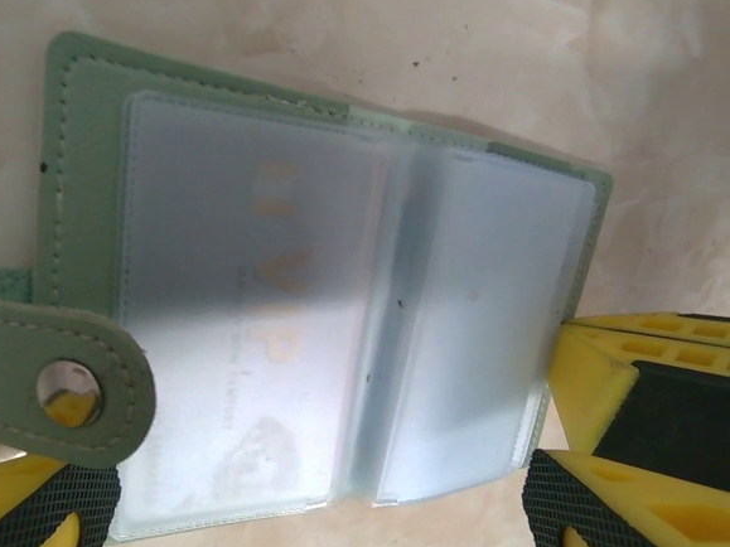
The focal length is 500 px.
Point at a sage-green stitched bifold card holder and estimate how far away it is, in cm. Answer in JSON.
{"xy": [81, 173], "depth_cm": 8.9}
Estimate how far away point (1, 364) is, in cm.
6.6
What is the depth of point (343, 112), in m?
0.11
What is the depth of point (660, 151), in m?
0.17
